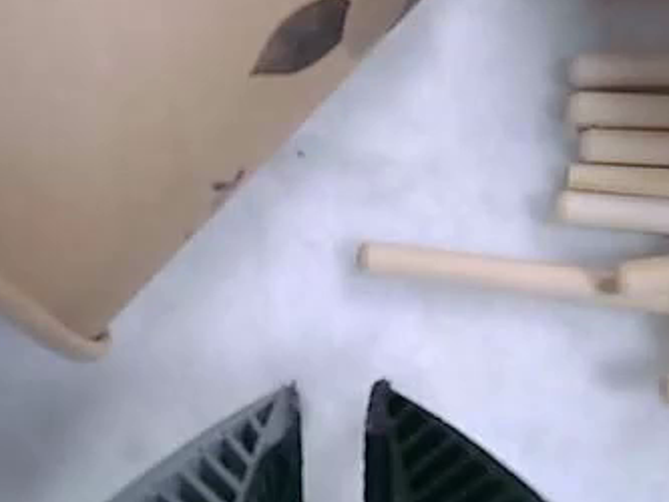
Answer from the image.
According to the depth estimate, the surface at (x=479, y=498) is 103 mm from the camera.
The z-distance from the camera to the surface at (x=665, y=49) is 138 mm.
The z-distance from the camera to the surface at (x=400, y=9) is 121 mm.
